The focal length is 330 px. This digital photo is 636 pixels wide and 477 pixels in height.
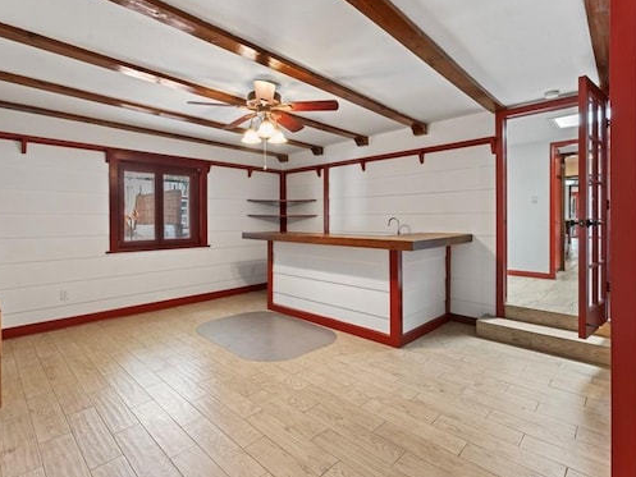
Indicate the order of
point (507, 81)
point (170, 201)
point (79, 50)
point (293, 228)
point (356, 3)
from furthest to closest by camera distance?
point (293, 228) → point (170, 201) → point (507, 81) → point (79, 50) → point (356, 3)

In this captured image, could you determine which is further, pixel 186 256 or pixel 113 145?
pixel 186 256

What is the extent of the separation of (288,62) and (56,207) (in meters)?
3.29

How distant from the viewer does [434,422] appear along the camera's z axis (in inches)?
87.5

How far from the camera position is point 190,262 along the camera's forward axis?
5083mm

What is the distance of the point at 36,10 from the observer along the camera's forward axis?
1827 millimetres

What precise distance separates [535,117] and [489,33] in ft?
8.21

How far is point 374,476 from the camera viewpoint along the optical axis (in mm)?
1749

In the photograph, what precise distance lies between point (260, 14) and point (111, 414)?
9.09ft

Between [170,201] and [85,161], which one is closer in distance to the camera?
[85,161]

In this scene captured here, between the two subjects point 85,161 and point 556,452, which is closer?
point 556,452

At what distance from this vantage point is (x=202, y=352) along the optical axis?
3.22 meters

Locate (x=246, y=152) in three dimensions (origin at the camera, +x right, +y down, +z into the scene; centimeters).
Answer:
(-130, -154, 582)

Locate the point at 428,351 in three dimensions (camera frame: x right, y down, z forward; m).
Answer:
(1.06, 1.10, 3.44)

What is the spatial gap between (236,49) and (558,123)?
4.70 m

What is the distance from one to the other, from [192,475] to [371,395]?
132cm

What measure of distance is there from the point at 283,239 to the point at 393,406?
228 centimetres

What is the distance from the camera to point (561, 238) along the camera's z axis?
6.76m

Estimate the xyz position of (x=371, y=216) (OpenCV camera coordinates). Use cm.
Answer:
(80, -35, 524)

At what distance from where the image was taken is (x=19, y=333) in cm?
353

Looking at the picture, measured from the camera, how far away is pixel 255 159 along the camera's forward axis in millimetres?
6003

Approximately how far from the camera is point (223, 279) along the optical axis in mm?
5537

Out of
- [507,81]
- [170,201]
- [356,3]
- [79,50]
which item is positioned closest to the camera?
[356,3]
